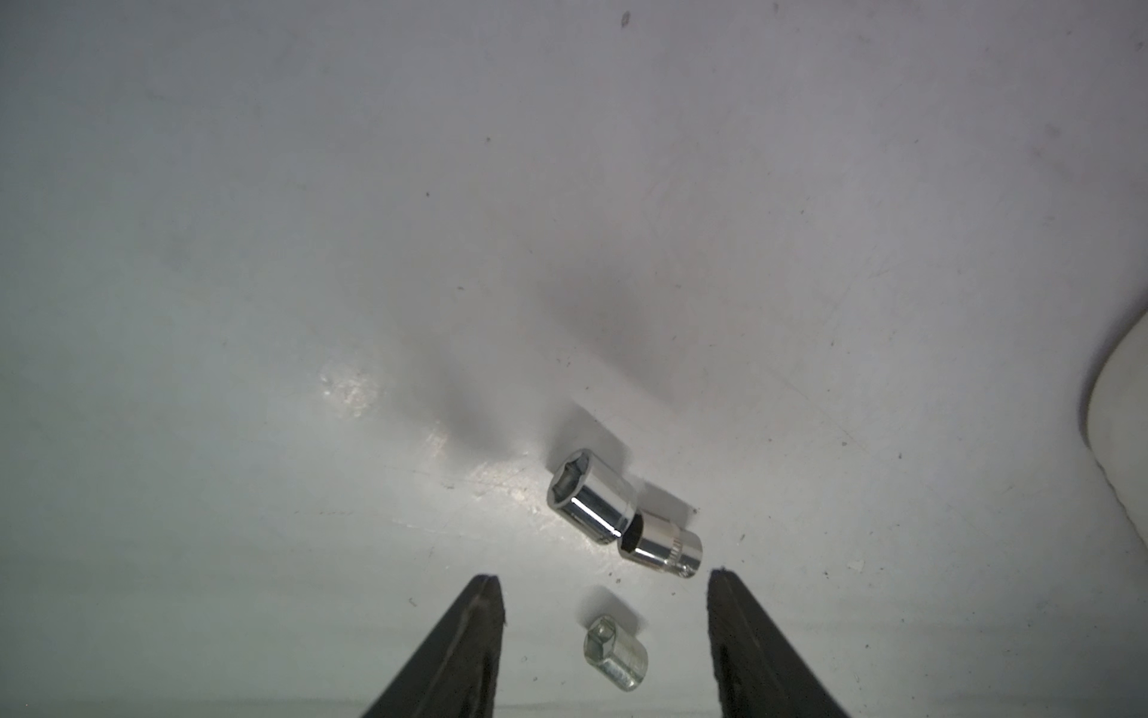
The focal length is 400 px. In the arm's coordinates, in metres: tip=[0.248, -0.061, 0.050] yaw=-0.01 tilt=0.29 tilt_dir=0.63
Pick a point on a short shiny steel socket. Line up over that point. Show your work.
Short shiny steel socket: pixel (592, 495)
Going straight down, the gripper lands at: (569, 519)
Error right in the picture: about 0.007 m
Error up in the picture: about 0.006 m
Picture right, in the arm's axes = (cos(yaw), sin(yaw)) = (cos(-0.01), sin(-0.01)) = (1.000, -0.010)
Picture up, in the arm's axes = (-sin(yaw), cos(yaw)) = (0.010, 1.000)
Move = error right * picture right + error up * picture up = 0.007 * (1.000, -0.010) + 0.006 * (0.010, 1.000) = (0.007, 0.006) m
New position = tip + move = (0.248, -0.061) + (0.007, 0.006) = (0.255, -0.055) m
Length of the move = sqrt(0.007^2 + 0.006^2) = 0.009 m
Lined up already (within 0.02 m)? 0.009 < 0.02, so yes
